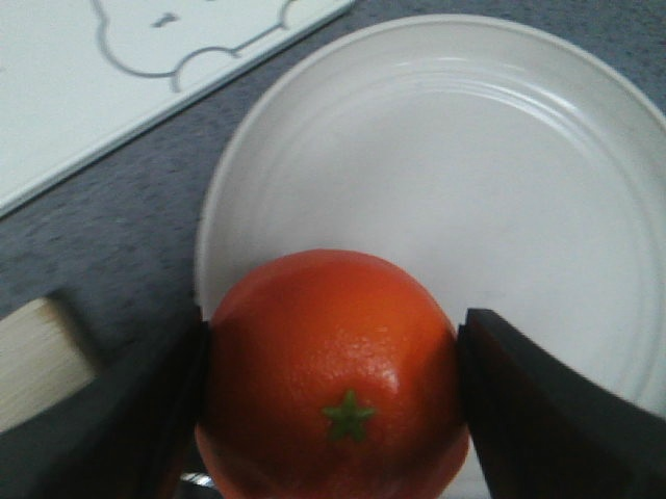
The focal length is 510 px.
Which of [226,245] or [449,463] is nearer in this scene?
[449,463]

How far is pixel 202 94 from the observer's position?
8.34 inches

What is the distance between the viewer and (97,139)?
0.639 feet

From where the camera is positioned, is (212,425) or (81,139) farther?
(81,139)

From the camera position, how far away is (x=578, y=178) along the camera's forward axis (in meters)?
0.228

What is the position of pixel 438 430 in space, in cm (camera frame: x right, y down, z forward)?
(2.1, 4.0, 10.1)

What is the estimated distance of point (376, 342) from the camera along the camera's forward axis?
0.100 meters

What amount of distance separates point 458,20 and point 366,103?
50 millimetres

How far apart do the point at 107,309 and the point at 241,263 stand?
0.051 metres

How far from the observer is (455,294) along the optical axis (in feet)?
0.672

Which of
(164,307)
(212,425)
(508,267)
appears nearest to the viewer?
(212,425)

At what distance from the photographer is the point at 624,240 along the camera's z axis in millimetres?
219

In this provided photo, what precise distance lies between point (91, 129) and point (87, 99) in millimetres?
15

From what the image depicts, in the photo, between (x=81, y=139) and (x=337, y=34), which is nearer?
(x=81, y=139)

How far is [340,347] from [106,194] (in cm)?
14.1

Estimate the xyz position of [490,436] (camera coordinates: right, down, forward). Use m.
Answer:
(0.030, 0.040, 0.097)

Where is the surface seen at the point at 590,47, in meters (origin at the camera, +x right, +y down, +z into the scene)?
(0.127, -0.089, 0.254)

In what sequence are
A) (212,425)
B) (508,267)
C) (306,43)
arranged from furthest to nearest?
(306,43), (508,267), (212,425)

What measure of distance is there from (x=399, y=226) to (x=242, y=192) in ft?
0.214

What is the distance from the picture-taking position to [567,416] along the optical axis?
0.073 metres

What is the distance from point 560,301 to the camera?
8.23 inches

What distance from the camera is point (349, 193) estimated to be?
21.2 centimetres

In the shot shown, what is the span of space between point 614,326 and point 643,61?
13.7cm
